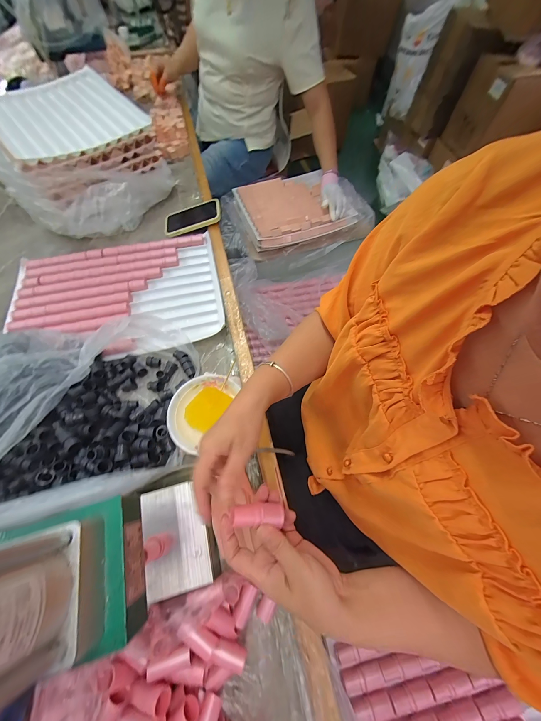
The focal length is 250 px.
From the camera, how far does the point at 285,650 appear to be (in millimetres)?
323

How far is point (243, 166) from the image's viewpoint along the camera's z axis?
1039 mm

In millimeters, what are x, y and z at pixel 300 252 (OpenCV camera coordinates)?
(112, -408, 950)

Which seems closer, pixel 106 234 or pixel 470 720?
pixel 470 720

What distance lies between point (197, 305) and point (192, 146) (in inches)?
26.73

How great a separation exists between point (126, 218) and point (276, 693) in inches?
36.23

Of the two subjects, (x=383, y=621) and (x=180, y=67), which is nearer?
(x=383, y=621)

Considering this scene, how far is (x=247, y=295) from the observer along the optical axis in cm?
79.7

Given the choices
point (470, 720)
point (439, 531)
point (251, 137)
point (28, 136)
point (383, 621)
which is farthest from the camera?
point (251, 137)

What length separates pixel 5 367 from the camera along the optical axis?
322 millimetres

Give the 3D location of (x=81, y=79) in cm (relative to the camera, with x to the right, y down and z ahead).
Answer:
(-53.5, -79.5, 71.2)

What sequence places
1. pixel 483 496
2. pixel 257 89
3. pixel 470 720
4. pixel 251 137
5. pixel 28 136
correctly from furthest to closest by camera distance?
pixel 251 137
pixel 257 89
pixel 28 136
pixel 470 720
pixel 483 496

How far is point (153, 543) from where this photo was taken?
0.301 m

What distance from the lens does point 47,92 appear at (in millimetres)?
682

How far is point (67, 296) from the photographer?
55.2 centimetres

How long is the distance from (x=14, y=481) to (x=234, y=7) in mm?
1305

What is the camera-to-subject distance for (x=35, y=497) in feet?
1.056

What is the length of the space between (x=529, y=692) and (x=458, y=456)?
0.721 feet

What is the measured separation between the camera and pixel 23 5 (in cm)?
67.8

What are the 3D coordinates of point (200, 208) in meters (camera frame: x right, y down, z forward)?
(-0.190, -0.411, 0.683)

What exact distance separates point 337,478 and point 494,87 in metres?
2.062

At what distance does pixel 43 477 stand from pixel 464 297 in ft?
1.848

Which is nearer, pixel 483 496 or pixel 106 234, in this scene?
pixel 483 496
